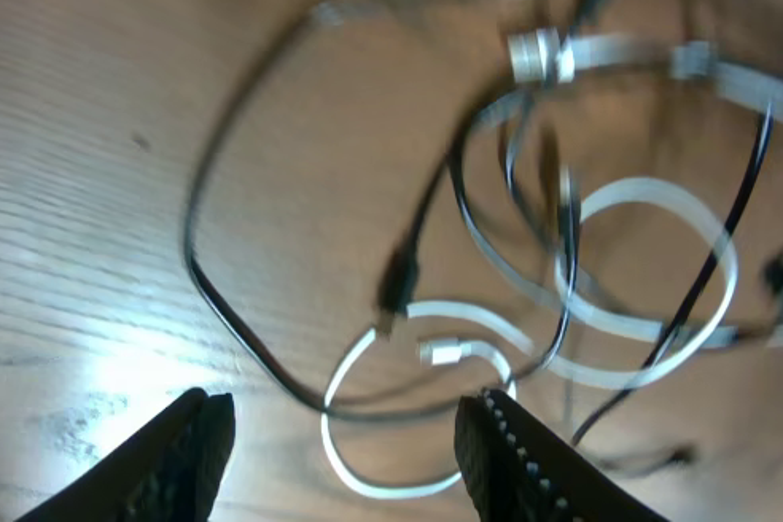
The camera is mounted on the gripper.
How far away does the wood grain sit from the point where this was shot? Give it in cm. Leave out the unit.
18.8
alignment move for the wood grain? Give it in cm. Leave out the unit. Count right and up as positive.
-11.2, 4.5
